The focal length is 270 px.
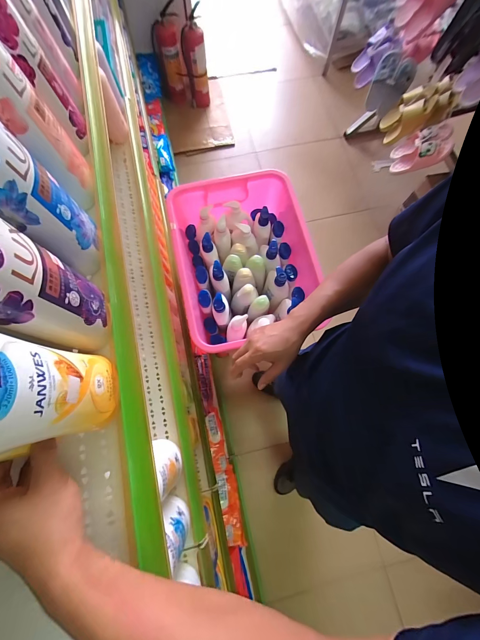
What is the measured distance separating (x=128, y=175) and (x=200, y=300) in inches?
16.21

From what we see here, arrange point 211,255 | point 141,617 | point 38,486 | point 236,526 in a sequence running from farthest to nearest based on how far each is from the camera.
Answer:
point 236,526 > point 211,255 > point 38,486 > point 141,617

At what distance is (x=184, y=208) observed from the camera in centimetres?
88.3

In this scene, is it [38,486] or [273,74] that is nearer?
[38,486]

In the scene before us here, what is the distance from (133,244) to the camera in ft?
2.284

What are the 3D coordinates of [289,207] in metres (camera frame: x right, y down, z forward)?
(0.176, -0.402, 0.948)

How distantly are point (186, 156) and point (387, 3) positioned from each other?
1390 mm

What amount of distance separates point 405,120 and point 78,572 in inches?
65.91

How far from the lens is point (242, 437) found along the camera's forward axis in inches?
54.03

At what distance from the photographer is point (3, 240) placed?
0.190m

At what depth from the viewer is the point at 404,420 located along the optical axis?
0.782 feet

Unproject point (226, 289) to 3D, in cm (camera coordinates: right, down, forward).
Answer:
(-4.4, -9.9, 86.3)

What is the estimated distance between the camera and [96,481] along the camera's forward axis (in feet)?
1.000

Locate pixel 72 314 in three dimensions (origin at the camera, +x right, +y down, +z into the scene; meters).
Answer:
(-0.167, -0.006, 0.263)

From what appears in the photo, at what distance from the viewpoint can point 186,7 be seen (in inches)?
58.17

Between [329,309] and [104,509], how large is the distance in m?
0.419

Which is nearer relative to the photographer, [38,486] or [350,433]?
[38,486]

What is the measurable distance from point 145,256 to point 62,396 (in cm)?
54.1

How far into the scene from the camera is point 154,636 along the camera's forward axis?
19.7cm

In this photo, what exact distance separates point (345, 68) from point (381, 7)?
0.282 m

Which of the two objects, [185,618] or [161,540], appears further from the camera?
[161,540]

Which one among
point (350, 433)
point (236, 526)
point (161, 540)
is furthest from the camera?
point (236, 526)

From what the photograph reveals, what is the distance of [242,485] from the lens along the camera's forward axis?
127.8cm
